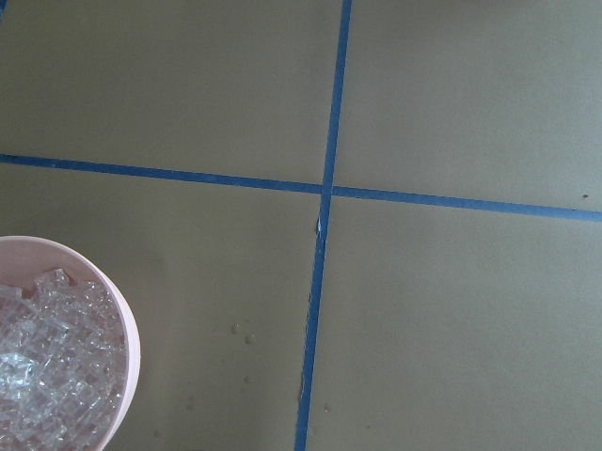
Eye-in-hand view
Is the surface at (290, 52) less than 60 centimetres away from where the picture was taken?
Yes.

From this vantage point, how far off is the surface at (336, 372)? I need it in centimeters. A rough figure will do. Just the number.
41

how far is it the surface at (287, 424) to the surface at (569, 146)
I need it in centimeters. A rough figure will do. Just the number.
40

Depth to the surface at (369, 295), please. I need it in centimeters. A rough figure will do. Just the number.
42

